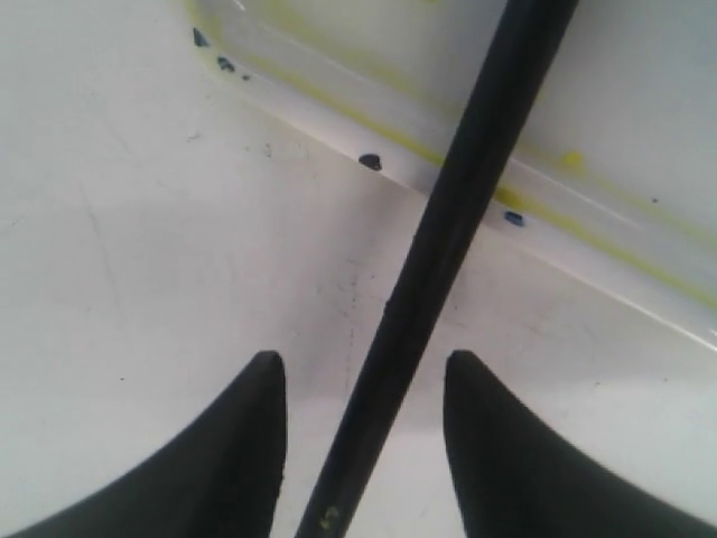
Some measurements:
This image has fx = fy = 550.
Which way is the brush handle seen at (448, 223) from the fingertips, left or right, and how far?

Right: 0.7 in.

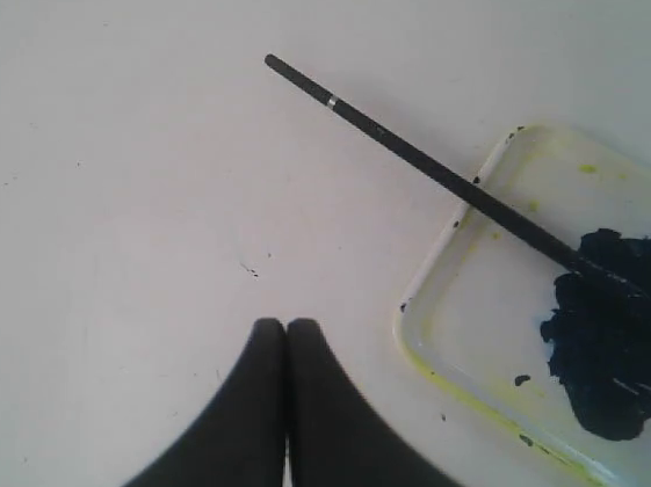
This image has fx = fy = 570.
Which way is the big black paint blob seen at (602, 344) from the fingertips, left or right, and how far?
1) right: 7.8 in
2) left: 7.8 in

1)

